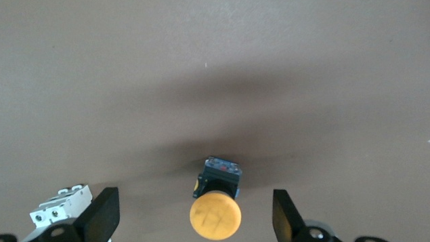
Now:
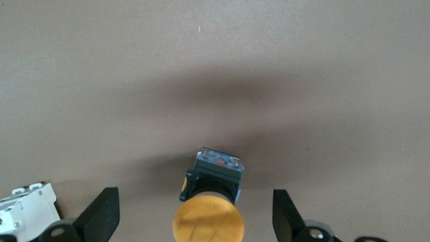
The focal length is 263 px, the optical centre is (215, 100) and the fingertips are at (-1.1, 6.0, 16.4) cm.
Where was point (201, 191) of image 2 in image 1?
[209, 190]
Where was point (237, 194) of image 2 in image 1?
[236, 192]
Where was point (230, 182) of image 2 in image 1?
[231, 183]
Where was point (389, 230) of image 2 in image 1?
[358, 220]
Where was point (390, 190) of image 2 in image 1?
[358, 186]
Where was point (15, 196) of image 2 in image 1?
[62, 196]
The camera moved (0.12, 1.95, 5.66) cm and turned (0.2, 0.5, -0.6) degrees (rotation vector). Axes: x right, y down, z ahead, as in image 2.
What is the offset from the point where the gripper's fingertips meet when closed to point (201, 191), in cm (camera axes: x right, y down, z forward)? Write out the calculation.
In image 1: (209, 190)
Lens distortion: small
Corrected for the turn = (209, 190) rotated by (-0.2, -0.5, 0.6) degrees = (206, 191)
Disparity in x = 206 - 201 = 5 px, too small to triangulate
Depth ≈ 15.5 cm
Right of the camera = (x - centre x) × depth / focal length = (201 - 215) × 15.5 / 263 = -0.8 cm
Down from the camera = (y - centre y) × depth / focal length = (191 - 100) × 15.5 / 263 = 5.4 cm
From the fingertips = (right, down, depth) - fingertips = (-0.8, 5.4, 15.5) - (-1.1, 6.0, 16.4) = (0.3, -0.6, -0.9) cm
Between the fingers? yes
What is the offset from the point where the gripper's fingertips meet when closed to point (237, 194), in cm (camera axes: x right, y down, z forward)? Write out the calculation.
In image 1: (236, 192)
Lens distortion: small
Corrected for the turn = (236, 192) rotated by (-0.2, -0.5, 0.6) degrees = (233, 193)
Disparity in x = 233 - 237 = -4 px, too small to triangulate
Depth ≈ 18.6 cm
Right of the camera = (x - centre x) × depth / focal length = (237 - 215) × 18.6 / 263 = 1.6 cm
Down from the camera = (y - centre y) × depth / focal length = (194 - 100) × 18.6 / 263 = 6.6 cm
From the fingertips = (right, down, depth) - fingertips = (1.6, 6.6, 18.6) - (-1.1, 6.0, 16.4) = (2.7, 0.6, 2.2) cm
Between the fingers? no
